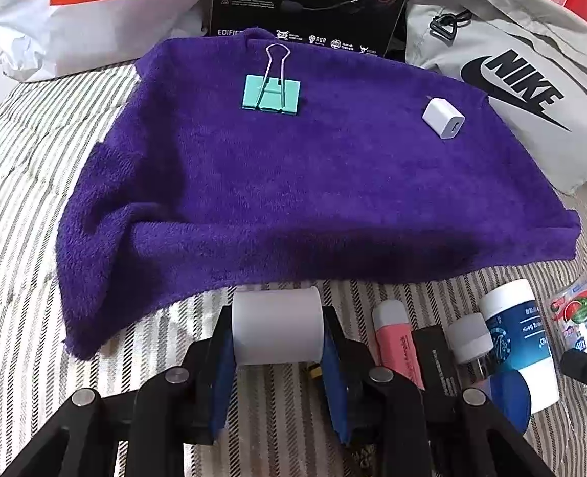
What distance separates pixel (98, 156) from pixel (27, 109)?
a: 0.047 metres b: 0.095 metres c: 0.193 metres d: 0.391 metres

c

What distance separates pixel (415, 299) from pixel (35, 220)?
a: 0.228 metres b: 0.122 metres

a

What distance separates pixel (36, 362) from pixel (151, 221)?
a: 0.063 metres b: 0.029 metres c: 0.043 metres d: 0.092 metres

d

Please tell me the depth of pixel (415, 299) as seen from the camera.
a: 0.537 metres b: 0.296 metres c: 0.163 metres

c

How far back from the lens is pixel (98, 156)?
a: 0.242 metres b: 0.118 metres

b

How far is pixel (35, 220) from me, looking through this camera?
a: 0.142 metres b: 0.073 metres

a

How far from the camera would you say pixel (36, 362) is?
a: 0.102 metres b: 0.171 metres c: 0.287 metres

a

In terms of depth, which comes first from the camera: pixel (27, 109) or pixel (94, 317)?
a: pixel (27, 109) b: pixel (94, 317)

b

